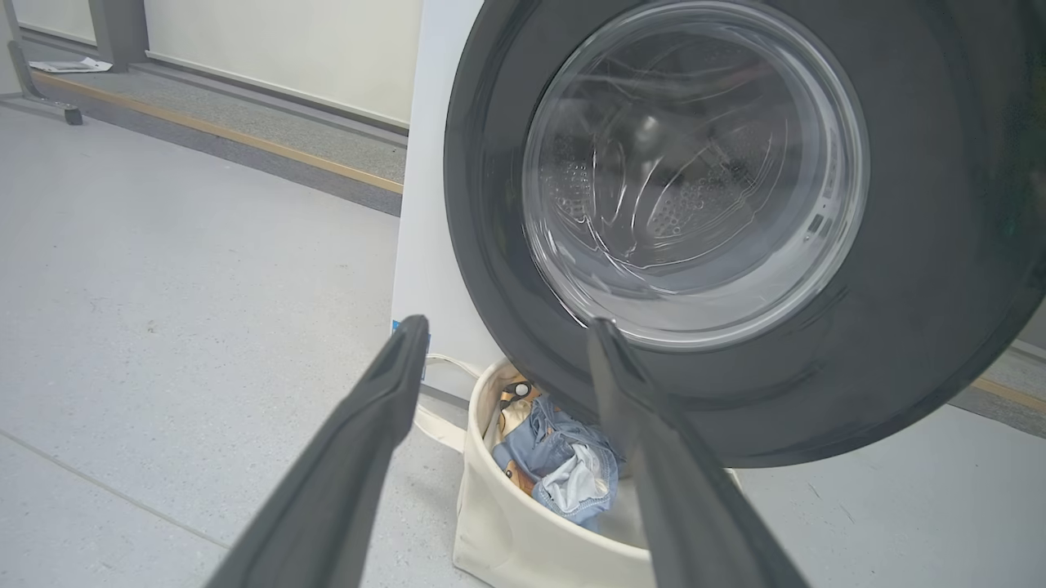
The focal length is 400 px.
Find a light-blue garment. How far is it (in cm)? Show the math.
Location: (560, 450)
Edge pixels: (515, 428), (614, 498)
Size in the image = sqrt((614 - 515)**2 + (498 - 428)**2) = 121 px
Real size ~ 14.0 cm
Distance = focal length * real size / size in the image = 400 * 14.0 / 121 = 46.3 cm
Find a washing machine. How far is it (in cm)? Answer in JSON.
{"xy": [735, 174], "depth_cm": 44.1}
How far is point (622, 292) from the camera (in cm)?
53.6
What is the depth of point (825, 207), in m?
0.422
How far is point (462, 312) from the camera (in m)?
0.608
